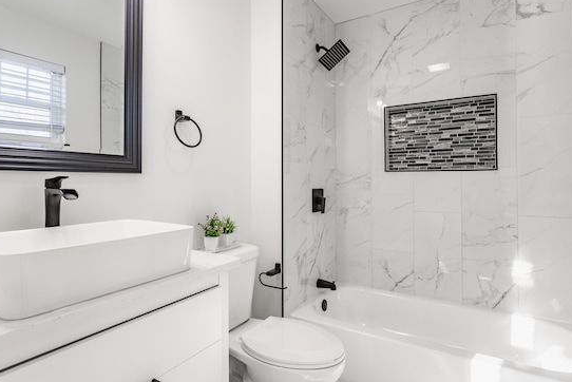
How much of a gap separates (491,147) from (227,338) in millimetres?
1906

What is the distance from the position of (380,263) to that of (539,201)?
1.08m

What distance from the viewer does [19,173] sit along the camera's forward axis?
1.15 m

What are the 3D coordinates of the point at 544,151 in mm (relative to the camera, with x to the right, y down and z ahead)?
(1521, -235, 2020)

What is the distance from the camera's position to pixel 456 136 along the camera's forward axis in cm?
226

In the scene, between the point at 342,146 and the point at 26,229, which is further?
the point at 342,146

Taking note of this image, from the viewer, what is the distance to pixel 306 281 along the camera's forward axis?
2.35 meters

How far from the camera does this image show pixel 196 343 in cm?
116

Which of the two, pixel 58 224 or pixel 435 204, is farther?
pixel 435 204

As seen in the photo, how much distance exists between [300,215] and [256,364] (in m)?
0.97

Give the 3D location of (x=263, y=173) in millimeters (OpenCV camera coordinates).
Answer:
(-140, -110, 2152)

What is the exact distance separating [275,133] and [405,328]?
1.58 m

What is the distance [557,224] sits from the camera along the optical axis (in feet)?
6.57

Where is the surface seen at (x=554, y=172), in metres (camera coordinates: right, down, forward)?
(1.56, -0.11, 2.00)

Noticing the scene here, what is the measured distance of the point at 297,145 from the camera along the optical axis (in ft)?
7.35

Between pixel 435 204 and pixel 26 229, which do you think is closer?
pixel 26 229

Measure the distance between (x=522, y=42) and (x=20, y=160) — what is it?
8.56 ft

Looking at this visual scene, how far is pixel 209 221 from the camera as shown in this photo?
5.99 ft

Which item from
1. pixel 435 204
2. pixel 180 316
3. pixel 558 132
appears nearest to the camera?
pixel 180 316

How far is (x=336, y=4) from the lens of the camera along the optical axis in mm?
2466

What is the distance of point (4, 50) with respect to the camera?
1.11 meters

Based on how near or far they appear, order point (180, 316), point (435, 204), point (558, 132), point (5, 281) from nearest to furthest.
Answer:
point (5, 281) → point (180, 316) → point (558, 132) → point (435, 204)

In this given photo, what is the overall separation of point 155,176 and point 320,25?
1724 millimetres
